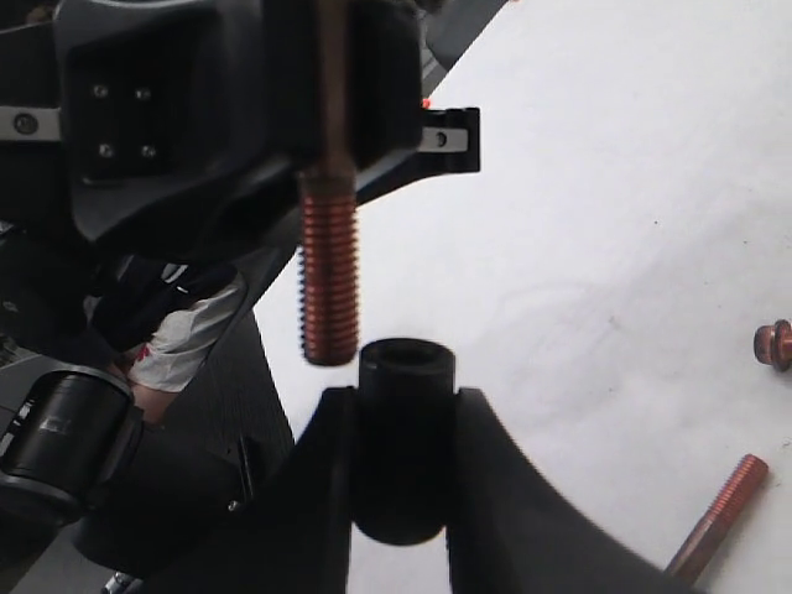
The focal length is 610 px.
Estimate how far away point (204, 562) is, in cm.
6.8
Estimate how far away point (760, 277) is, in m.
0.266
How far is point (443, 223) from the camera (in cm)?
49.3
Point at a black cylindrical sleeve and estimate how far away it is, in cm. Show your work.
Pixel: (406, 433)
Edges: (398, 545), (407, 338)
Span in the image = √((407 - 398)² + (545 - 338)²) = 207 px
Actual span ≈ 3.7 cm
Depth = focal length · actual span / span in the image = 610 · 3.7 / 207 = 10.9 cm
